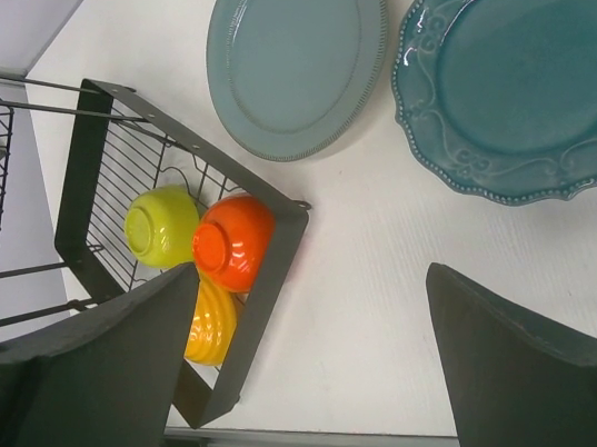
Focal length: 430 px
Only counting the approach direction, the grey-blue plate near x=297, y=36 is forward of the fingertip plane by 323 mm.
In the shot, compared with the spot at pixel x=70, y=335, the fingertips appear higher.
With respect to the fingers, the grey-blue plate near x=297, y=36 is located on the left.
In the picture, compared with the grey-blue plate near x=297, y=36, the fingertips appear lower.
